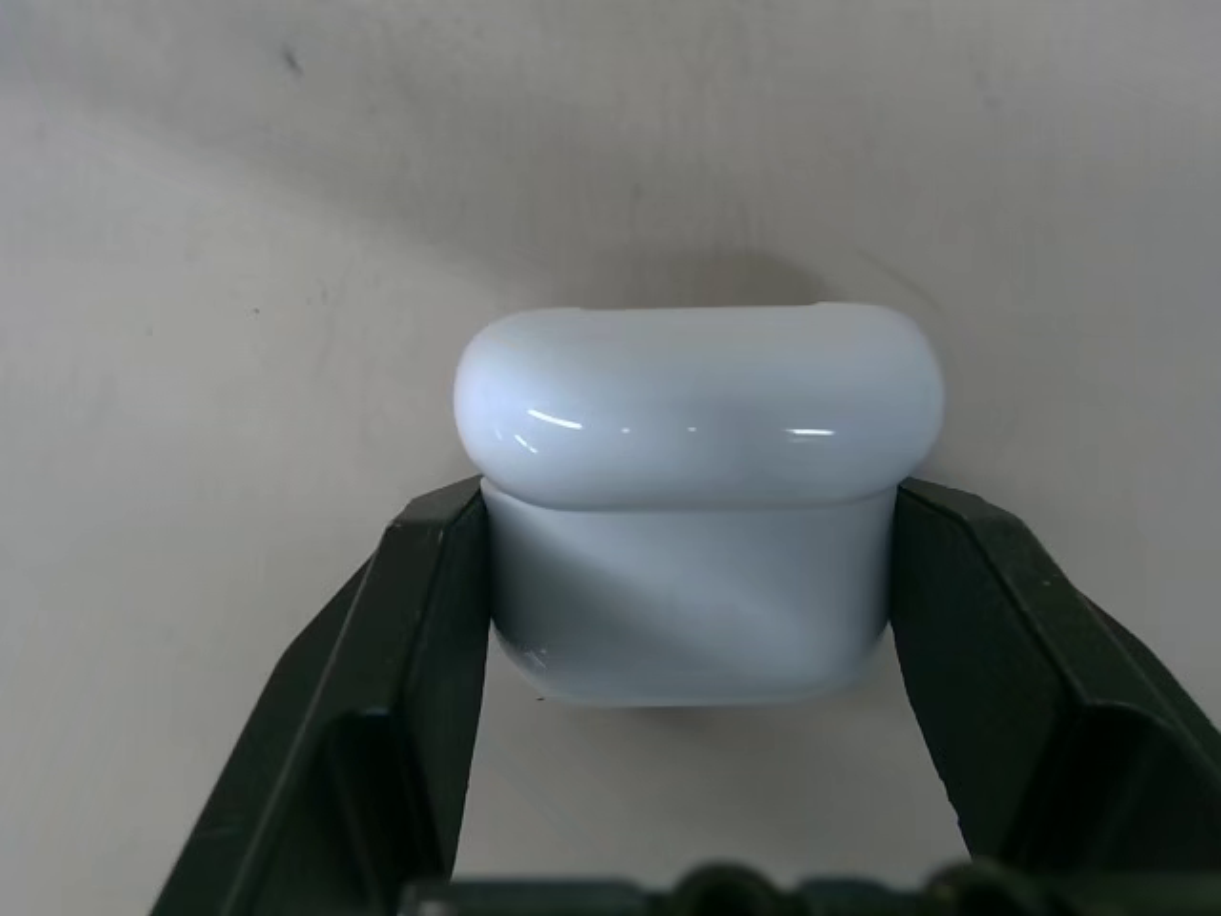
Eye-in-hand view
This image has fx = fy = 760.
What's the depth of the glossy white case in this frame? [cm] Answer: 7.8 cm
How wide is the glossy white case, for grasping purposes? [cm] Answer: 4.7 cm
